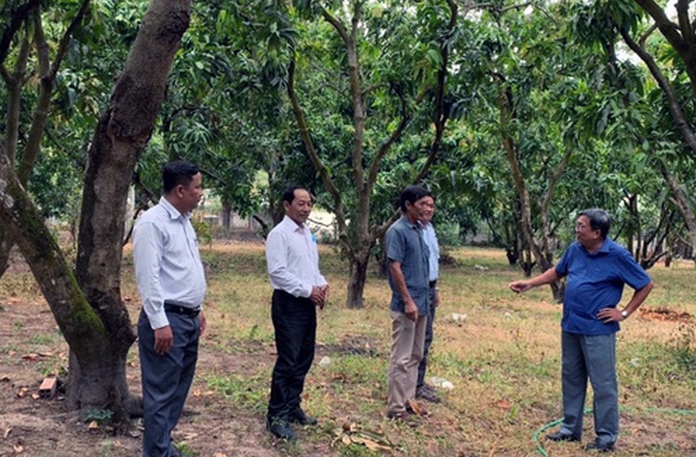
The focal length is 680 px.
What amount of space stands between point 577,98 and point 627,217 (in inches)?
499

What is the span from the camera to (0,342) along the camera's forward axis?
7.35m

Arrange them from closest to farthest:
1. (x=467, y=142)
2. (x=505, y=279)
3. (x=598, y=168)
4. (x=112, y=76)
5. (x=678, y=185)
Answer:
1. (x=678, y=185)
2. (x=112, y=76)
3. (x=467, y=142)
4. (x=598, y=168)
5. (x=505, y=279)

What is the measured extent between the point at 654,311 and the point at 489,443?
32.3 feet

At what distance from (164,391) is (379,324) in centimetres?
691

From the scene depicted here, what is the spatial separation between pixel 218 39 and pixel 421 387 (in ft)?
15.9

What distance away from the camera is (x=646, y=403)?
6.29m

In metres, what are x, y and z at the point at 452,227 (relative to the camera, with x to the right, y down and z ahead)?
(4.86, -0.04, 31.84)

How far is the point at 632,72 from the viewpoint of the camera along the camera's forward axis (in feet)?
24.6

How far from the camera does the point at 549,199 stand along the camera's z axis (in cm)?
1411

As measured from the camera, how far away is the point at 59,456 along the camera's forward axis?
3.99 m

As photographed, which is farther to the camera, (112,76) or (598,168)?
(598,168)

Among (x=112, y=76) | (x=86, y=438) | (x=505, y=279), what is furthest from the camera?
(x=505, y=279)

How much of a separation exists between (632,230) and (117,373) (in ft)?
62.5

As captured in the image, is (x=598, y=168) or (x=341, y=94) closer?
(x=341, y=94)

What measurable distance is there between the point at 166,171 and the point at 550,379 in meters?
4.82

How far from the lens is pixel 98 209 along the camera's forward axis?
432 cm

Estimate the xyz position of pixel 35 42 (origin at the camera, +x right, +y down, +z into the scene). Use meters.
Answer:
(-3.06, -1.82, 6.58)

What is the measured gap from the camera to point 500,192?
14320 millimetres

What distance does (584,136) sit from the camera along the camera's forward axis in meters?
7.25

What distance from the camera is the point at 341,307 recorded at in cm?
1228

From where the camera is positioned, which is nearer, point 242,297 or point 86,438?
point 86,438

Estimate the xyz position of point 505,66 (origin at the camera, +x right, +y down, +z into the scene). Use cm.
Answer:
(224, -231, 967)
